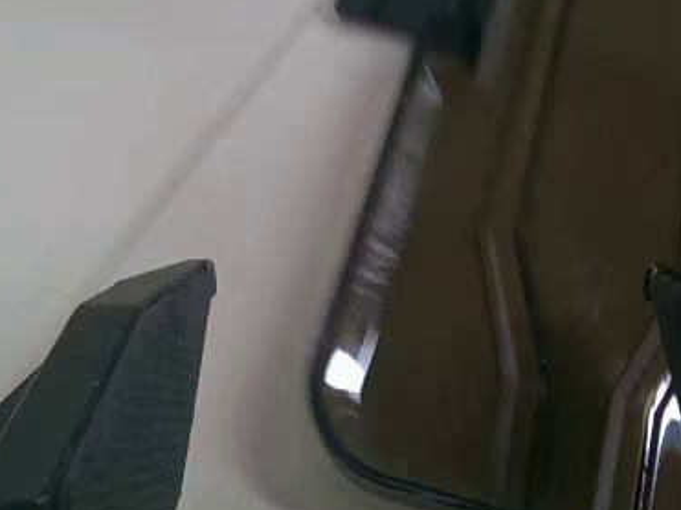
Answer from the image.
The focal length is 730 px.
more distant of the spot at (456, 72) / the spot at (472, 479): The spot at (456, 72).
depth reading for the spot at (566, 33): 13 centimetres.
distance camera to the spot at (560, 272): 11 centimetres.
